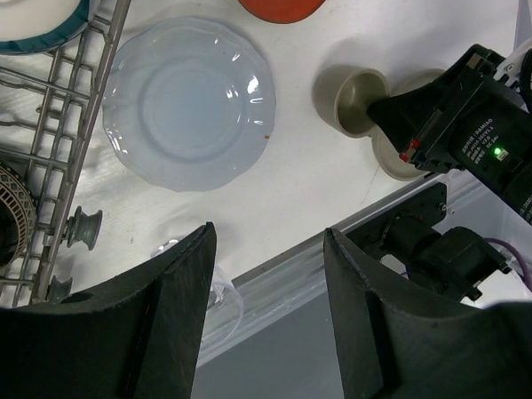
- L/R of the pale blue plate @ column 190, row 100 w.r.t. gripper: left
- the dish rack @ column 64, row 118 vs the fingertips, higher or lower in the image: higher
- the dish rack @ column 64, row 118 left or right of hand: left
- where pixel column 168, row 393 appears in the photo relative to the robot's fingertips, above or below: below
